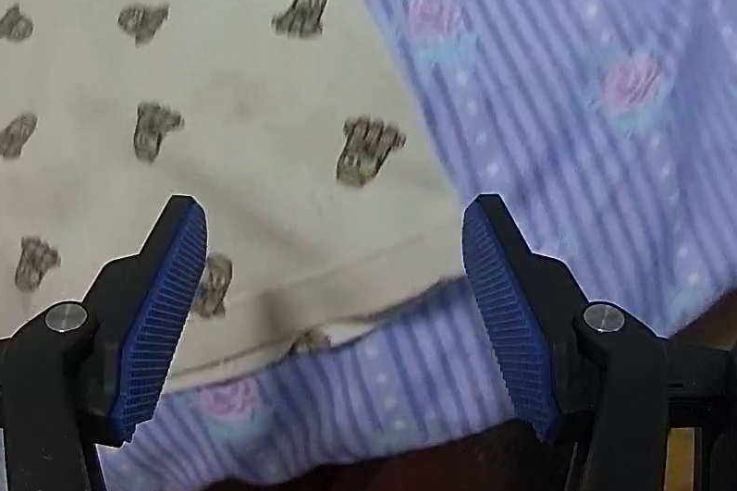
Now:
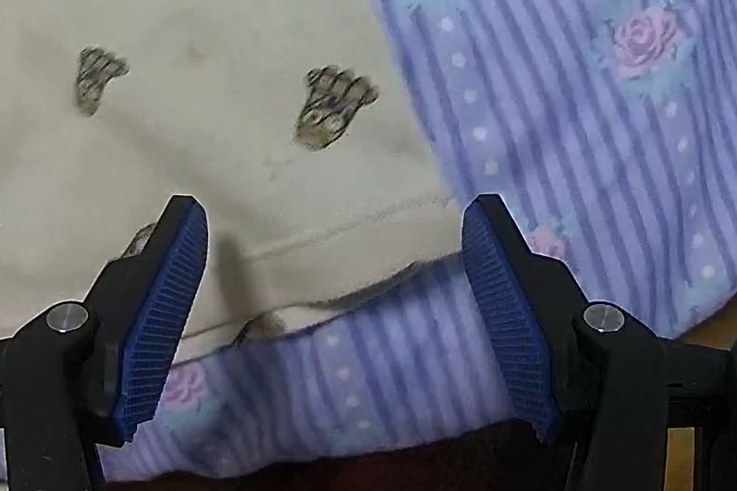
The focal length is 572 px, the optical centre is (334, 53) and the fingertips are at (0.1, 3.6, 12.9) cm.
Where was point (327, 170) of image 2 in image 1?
[364, 205]
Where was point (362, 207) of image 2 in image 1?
[394, 235]
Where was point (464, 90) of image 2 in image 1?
[478, 132]
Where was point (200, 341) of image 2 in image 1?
[254, 357]
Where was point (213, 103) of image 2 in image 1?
[262, 150]
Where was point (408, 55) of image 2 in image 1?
[429, 105]
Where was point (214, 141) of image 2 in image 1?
[265, 184]
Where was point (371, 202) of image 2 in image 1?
[401, 230]
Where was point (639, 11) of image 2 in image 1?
[625, 58]
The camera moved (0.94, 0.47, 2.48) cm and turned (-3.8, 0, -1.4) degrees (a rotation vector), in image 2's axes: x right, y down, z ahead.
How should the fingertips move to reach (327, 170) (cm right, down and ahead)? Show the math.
Same point in image 1: (364, 205)
Lens distortion: small
Corrected for the turn = (364, 205) rotated by (3.8, 0, 1.4) degrees = (360, 166)
Parallax in x = 360 - 327 = 33 px
Pixels from centre = 360 - 334 = 26 px
Depth = (focal length * move right - pixels from centre * move ahead) / parallax = (572 * 0.94 - 26 * 2.48) / 33 = (537.68 - 64.48) / 33 = 473.2 / 33 = 14.3 cm
Right of the camera = (x - centre x) * depth / focal length = (327 - 334) * 14.3 / 572 = -0.2 cm
Down from the camera = (y - centre y) * depth / focal length = (170 - 53) * 14.3 / 572 = 2.9 cm
From the fingertips = (right, down, depth) - fingertips = (-0.2, 2.9, 14.3) - (0.1, 3.6, 12.9) = (-0.3, -0.7, 1.4) cm
Is that point where the fingertips would close? no
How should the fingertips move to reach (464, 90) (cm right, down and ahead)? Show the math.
Same point in image 1: (478, 132)
Lens distortion: too large to triangulate
Depth by eye ≈ 14.4 cm
Right of the camera = (x - centre x) * depth / focal length = (464 - 334) * 14.4 / 572 = 3.3 cm
Down from the camera = (y - centre y) * depth / focal length = (90 - 53) * 14.4 / 572 = 0.9 cm
From the fingertips = (right, down, depth) - fingertips = (3.3, 0.9, 14.4) - (0.1, 3.6, 12.9) = (3.2, -2.7, 1.5) cm
Is that point where the fingertips would close? no
